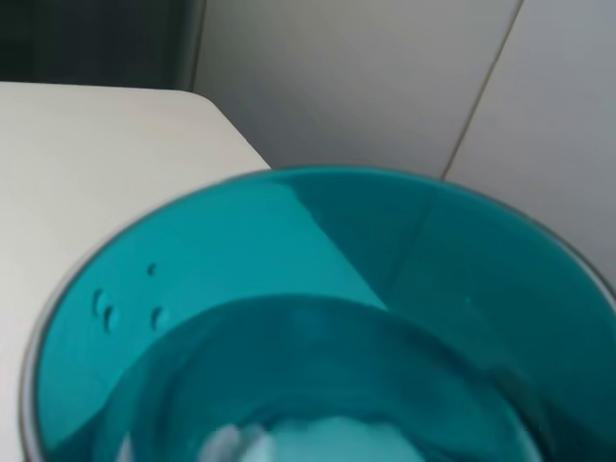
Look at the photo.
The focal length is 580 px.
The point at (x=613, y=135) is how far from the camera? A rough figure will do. Roughly 395 mm.
